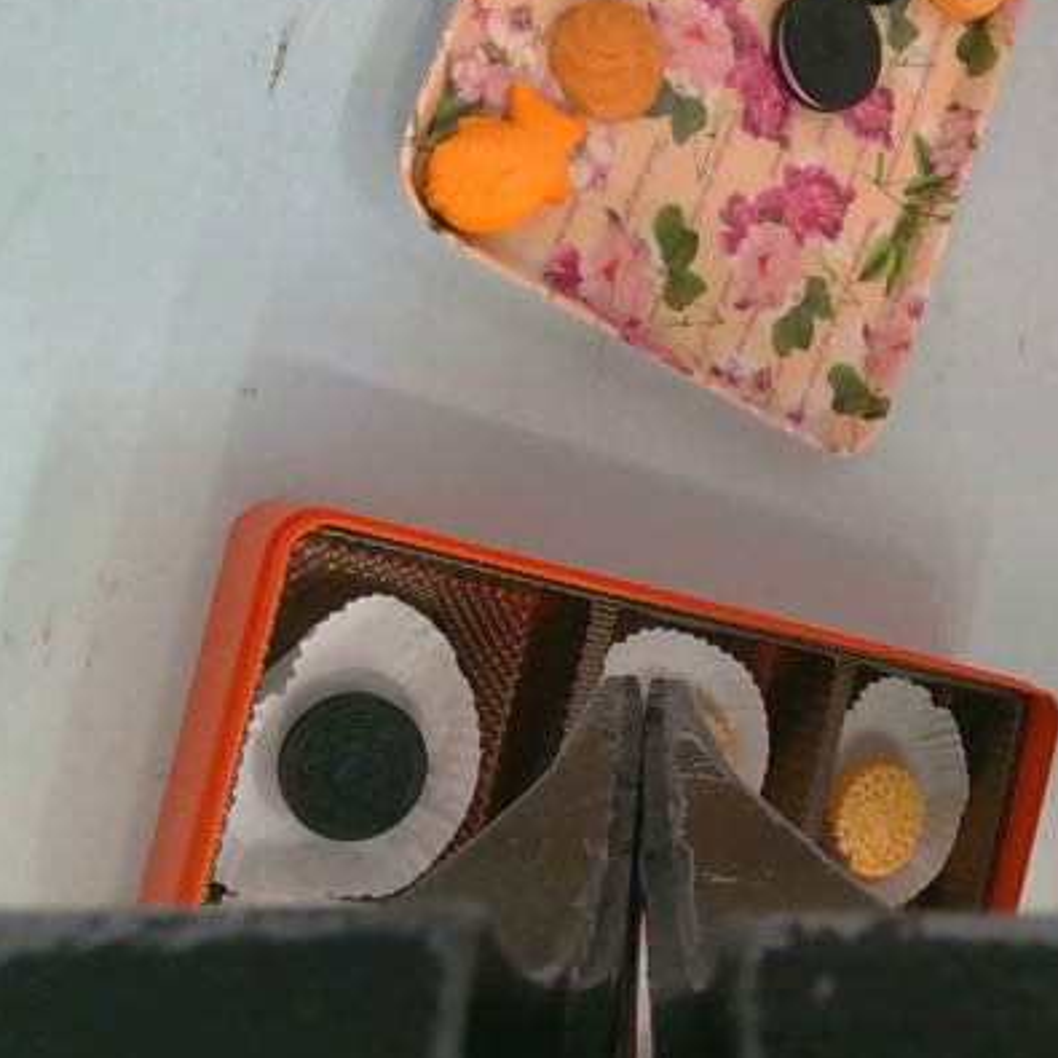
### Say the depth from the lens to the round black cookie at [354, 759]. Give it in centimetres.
35.8 cm

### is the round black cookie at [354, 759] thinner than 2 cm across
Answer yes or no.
no

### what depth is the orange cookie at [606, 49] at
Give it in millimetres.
384 mm

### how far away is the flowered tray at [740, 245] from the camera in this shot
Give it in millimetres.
430 mm

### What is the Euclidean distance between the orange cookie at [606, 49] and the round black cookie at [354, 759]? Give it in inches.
9.7 in

